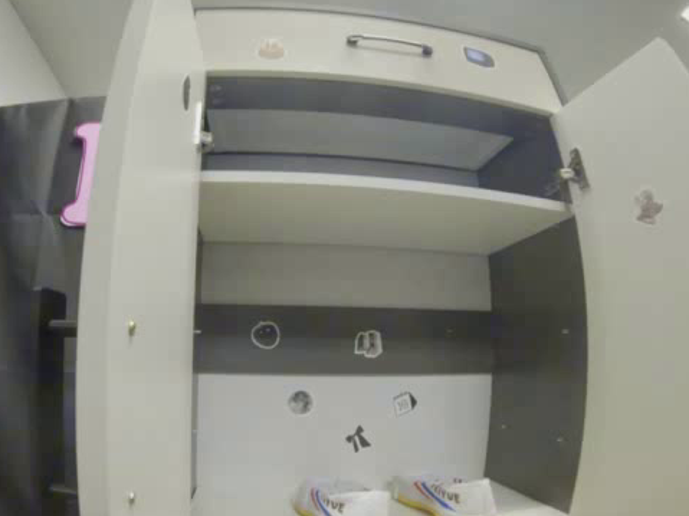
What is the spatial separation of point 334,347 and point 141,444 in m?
0.561

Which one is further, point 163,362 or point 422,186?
point 422,186

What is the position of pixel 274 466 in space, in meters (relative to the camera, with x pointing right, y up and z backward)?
(-0.105, -0.390, -0.684)

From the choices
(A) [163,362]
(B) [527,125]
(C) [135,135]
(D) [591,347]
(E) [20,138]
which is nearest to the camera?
(C) [135,135]

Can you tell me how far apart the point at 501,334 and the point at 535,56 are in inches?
22.43

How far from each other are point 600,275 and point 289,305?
492 millimetres

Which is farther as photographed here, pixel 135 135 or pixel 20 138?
pixel 20 138

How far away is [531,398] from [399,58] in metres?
0.618

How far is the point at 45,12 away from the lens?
252.8cm

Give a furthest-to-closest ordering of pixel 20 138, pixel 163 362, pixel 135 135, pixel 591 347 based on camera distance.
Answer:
pixel 20 138, pixel 591 347, pixel 163 362, pixel 135 135

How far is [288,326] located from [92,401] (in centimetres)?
59.0

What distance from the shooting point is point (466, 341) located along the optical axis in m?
0.841

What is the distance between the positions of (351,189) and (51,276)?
0.894 meters

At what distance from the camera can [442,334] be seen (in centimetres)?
83.0

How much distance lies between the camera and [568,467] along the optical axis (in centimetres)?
54.2

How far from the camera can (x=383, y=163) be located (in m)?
0.877

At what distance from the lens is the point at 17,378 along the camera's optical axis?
883mm

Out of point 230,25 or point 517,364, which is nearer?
point 230,25

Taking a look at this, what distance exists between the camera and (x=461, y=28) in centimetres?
67.4

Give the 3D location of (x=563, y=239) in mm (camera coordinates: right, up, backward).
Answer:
(342, 46, -663)

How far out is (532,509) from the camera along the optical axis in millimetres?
551

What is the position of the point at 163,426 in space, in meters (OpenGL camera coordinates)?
(-0.119, -0.127, -0.270)

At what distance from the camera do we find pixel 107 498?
15.2 centimetres
